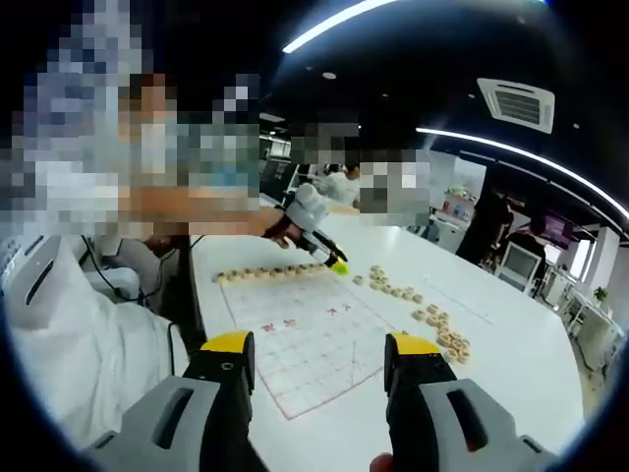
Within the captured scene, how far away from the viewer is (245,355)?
0.256 ft

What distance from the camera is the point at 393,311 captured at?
1.280 feet

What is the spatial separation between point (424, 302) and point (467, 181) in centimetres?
432.3

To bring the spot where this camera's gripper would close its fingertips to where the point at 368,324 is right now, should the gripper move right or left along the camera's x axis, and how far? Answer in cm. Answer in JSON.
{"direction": "right", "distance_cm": 7.4}

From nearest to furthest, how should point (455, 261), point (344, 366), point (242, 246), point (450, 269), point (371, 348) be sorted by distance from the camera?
1. point (344, 366)
2. point (371, 348)
3. point (242, 246)
4. point (450, 269)
5. point (455, 261)

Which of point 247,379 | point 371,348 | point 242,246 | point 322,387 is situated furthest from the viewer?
point 242,246

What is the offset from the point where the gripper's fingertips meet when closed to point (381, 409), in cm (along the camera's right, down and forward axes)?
(6.3, 15.2, 4.8)

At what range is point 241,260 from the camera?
0.45 m

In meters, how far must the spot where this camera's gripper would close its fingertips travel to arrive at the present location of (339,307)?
0.26

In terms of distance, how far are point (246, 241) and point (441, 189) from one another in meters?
4.61

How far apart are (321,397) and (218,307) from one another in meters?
0.21

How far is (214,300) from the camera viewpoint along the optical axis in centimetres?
29.9

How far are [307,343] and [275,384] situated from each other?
86 mm

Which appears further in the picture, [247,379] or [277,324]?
[277,324]

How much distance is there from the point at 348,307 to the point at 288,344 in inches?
6.10

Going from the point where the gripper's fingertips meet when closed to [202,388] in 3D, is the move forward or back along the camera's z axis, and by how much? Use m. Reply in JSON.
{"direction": "back", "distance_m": 0.079}

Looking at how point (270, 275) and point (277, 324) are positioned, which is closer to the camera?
point (277, 324)

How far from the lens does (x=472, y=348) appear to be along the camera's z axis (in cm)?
28.9

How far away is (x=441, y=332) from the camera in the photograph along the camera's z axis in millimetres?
322

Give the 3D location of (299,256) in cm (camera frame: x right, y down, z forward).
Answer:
(-5.4, 5.1, 54.7)

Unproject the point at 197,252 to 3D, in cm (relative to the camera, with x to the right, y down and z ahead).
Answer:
(-28.8, 3.6, 42.4)

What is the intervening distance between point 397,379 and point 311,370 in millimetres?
198

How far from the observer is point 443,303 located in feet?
1.49

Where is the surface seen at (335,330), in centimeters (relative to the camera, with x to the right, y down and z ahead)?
(2.5, 15.0, 30.6)

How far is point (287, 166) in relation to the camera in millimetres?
924

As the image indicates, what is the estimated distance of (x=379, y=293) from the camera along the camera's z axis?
0.45 m

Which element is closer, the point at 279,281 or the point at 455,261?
the point at 279,281
